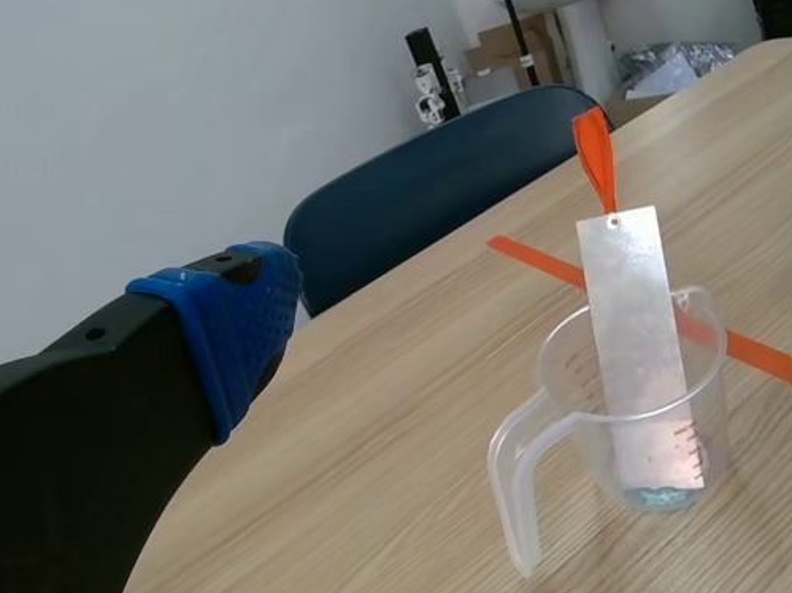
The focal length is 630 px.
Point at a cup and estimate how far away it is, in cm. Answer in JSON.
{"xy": [661, 459], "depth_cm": 28.4}
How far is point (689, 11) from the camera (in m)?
2.520
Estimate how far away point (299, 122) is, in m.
1.575
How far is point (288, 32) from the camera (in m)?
1.564
